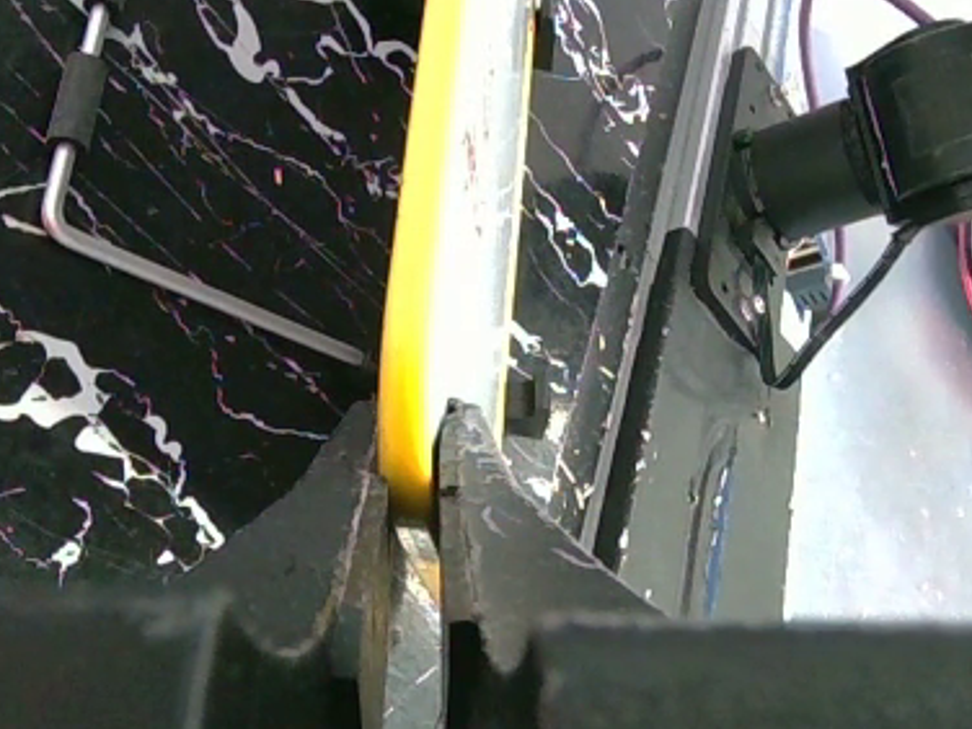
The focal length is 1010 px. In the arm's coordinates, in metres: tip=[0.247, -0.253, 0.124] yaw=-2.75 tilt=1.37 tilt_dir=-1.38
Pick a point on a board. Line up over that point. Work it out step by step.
Board: at (461, 96)
Where the gripper would land: (45, 532)
Offset right in the picture ~ -0.026 m, after correcting for the viewing angle (in raw pixels, the point is right of the landing spot)
Offset up in the picture ~ 0.029 m
Picture right, in the arm's axes = (cos(yaw), sin(yaw)) = (cos(-2.75), sin(-2.75)) = (-0.924, -0.382)
Picture up, in the arm's axes = (-sin(yaw), cos(yaw)) = (0.382, -0.924)
Move = offset right * picture right + offset up * picture up = -0.026 * (-0.924, -0.382) + 0.029 * (0.382, -0.924) = (0.035, -0.017) m
Target = tip + move = (0.247, -0.253) + (0.035, -0.017) = (0.282, -0.270) m
Length of the move = sqrt(0.035**2 + (-0.017)**2) = 0.039 m
Already lined up (within 0.02 m)? 0.039 >= 0.02, so no
